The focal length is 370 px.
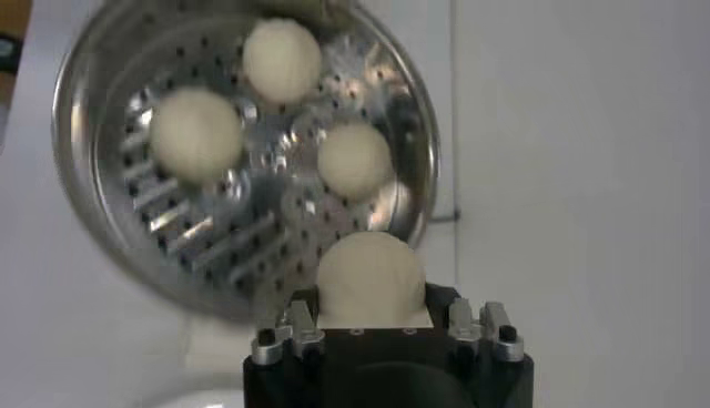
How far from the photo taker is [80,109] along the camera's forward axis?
255mm

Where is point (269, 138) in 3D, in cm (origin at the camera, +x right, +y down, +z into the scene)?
(-8.9, -6.9, 36.2)

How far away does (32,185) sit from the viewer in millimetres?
404

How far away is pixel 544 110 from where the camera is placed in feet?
2.209

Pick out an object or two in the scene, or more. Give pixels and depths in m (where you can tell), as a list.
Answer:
- held baozi (368, 281)
- perforated tray (212, 237): 0.330 m

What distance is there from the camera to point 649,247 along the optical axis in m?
0.706

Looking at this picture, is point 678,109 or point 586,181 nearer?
point 586,181

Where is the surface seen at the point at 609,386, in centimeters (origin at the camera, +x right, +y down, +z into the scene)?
(42.5, 30.2, 61.8)

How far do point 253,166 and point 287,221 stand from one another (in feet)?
0.202

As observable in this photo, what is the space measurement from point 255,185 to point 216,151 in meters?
0.060

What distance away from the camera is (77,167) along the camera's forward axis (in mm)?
248

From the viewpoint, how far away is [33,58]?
1.409ft

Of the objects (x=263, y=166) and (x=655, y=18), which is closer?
(x=263, y=166)

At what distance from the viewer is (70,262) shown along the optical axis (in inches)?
15.81

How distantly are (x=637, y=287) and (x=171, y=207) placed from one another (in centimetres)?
78.5

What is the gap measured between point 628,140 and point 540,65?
24.3cm

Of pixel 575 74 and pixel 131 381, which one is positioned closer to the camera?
pixel 131 381

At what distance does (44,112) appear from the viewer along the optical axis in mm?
422
